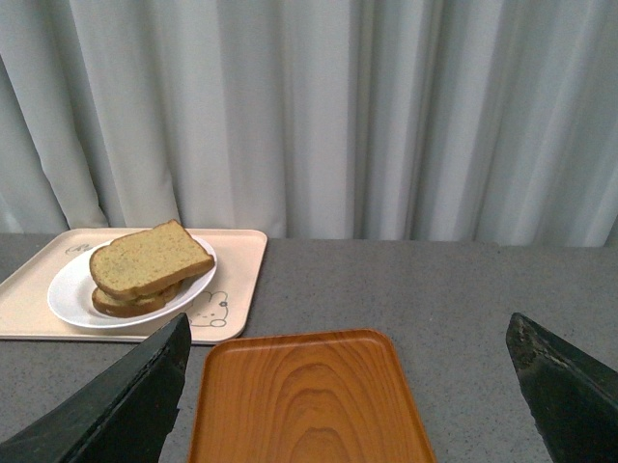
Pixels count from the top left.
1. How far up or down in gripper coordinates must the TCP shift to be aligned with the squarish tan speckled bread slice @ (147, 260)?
It's 206 millimeters down.
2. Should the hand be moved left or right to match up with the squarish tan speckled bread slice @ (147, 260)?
left
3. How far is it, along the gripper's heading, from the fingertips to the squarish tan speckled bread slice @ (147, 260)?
About 335 millimeters.
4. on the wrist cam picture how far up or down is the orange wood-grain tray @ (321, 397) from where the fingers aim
Jog 277 millimeters down.
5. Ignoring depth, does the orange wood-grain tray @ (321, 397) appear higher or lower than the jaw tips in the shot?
The orange wood-grain tray @ (321, 397) is lower in the shot.
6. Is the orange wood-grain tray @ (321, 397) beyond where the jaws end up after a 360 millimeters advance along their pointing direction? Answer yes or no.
no
